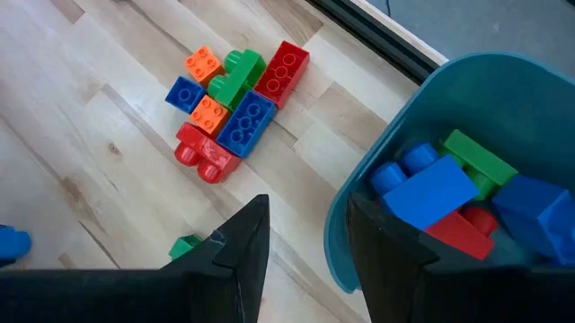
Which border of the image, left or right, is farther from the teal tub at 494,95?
left
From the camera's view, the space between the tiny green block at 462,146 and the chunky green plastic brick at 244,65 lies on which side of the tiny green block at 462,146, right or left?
left
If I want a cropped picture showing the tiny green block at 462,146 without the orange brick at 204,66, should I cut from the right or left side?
left
